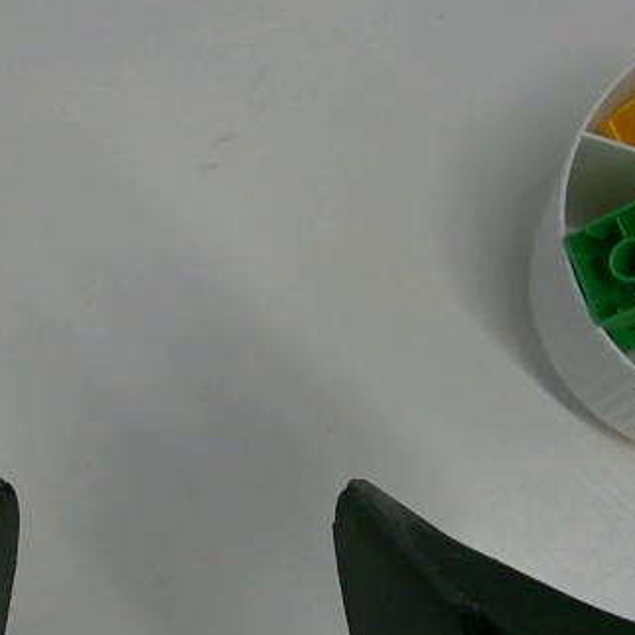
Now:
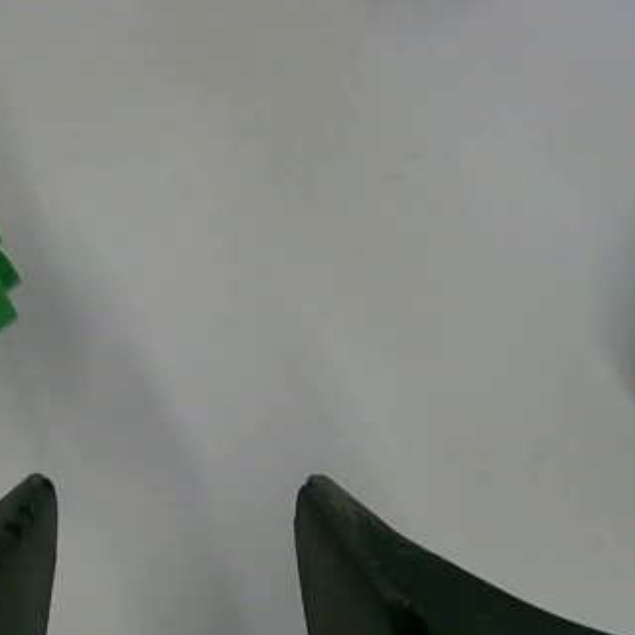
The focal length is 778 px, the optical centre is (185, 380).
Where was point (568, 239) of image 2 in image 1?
[402, 193]
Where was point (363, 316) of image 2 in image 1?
[230, 328]
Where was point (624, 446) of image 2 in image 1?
[505, 395]
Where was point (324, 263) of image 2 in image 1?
[174, 280]
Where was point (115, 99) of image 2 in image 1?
out of view
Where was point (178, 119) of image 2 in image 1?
out of view
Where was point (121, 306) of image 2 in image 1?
out of view
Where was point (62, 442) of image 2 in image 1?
out of view
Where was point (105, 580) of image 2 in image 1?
out of view
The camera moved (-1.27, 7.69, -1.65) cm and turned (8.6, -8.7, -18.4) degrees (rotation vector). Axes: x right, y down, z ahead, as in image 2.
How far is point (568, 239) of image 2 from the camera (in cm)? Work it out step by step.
In image 1: (402, 193)
Lens distortion: small
Corrected for the turn = (402, 193) rotated by (-8.6, 8.7, 18.4) degrees = (561, 404)
Parallax in y = 404 - 239 = 165 px
Pixels from centre = 404 - 380 = 24 px
Depth = (focal length * move down - pixels from centre * move ahead) / parallax = (778 * 7.69 - 24 * (-1.65)) / 165 = (5982.82 - (-39.6)) / 165 = 6022.42 / 165 = 36.5 cm
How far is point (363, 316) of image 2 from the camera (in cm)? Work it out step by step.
In image 1: (230, 328)
Lens distortion: small
Corrected for the turn = (230, 328) rotated by (-8.6, 8.7, 18.4) degrees = (345, 480)
Parallax in y = 480 - 316 = 164 px
Pixels from centre = 480 - 380 = 100 px
Depth = (focal length * move down - pixels from centre * move ahead) / parallax = (778 * 7.69 - 100 * (-1.65)) / 164 = (5982.82 - (-165)) / 164 = 6147.82 / 164 = 37.5 cm
